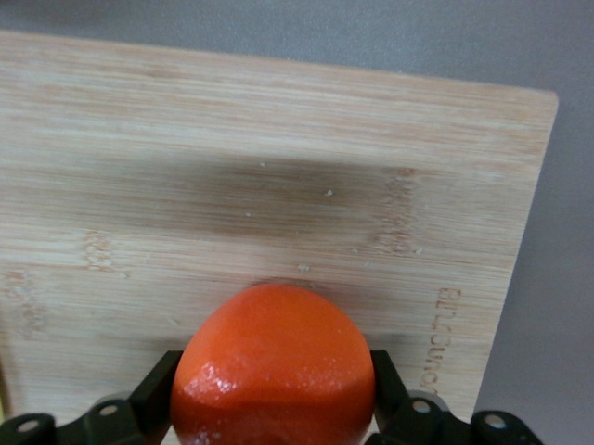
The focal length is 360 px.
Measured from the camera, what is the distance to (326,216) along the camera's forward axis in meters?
0.148

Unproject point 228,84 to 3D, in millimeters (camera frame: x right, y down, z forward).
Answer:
(-27, -53, 134)

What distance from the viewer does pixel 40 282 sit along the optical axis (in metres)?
0.155

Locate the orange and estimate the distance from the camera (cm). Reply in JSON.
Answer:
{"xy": [276, 366], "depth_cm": 11.1}

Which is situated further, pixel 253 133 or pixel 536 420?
pixel 536 420

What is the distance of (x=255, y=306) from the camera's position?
128 mm

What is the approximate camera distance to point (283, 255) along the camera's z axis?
153 mm

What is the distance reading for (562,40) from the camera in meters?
0.142

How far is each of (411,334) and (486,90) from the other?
10.7 centimetres

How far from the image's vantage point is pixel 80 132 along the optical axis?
0.452 ft

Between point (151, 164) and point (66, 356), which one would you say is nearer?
point (151, 164)

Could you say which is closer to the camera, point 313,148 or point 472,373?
point 313,148

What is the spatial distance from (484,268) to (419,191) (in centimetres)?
4.6

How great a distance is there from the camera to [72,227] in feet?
0.486

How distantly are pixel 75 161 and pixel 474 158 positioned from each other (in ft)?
0.519

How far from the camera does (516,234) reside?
0.152 m

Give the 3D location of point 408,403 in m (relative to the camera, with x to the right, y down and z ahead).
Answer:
(0.033, 0.054, 0.109)

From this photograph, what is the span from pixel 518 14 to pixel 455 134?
5.3cm
